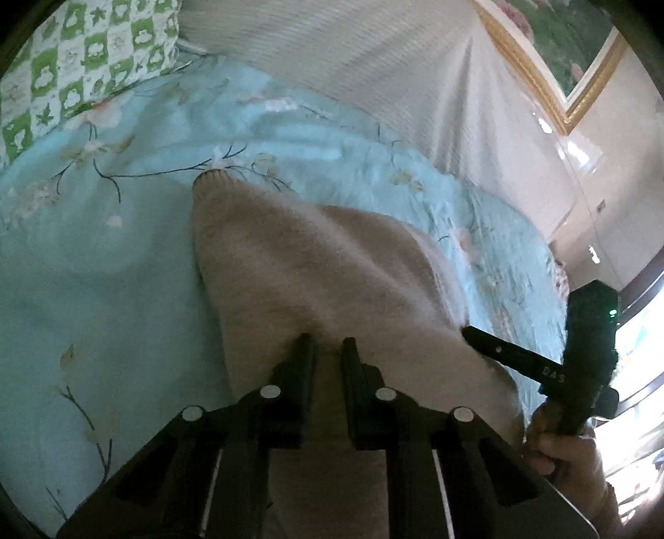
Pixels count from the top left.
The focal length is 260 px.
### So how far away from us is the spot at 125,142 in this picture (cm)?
16.0cm

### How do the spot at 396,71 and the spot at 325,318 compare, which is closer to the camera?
The spot at 325,318

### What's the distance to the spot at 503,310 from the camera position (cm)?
34.3cm

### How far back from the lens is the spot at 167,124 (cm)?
19.1cm

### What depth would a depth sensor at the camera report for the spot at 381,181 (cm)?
30.9cm

